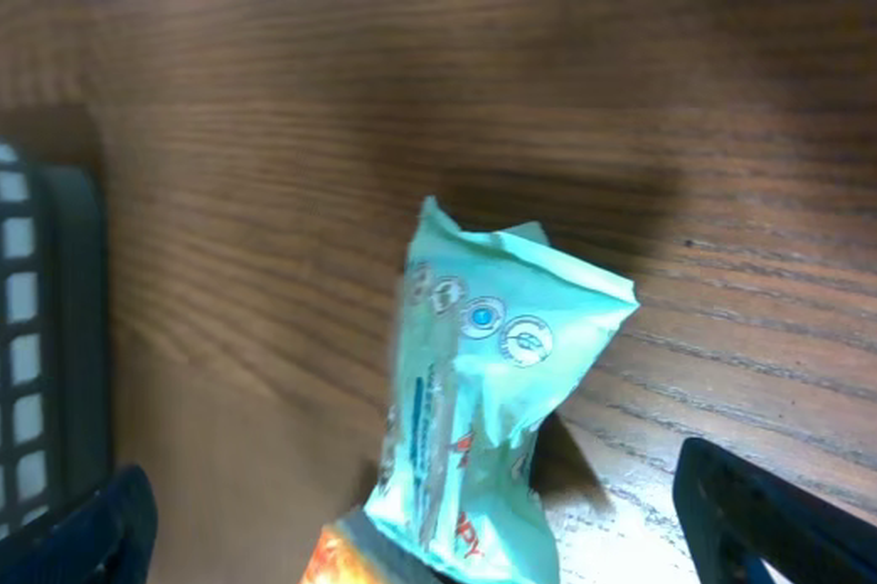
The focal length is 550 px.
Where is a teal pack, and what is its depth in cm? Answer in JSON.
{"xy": [514, 312], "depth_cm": 15.2}
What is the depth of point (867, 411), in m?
0.138
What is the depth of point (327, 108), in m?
0.232
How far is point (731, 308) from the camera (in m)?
0.153
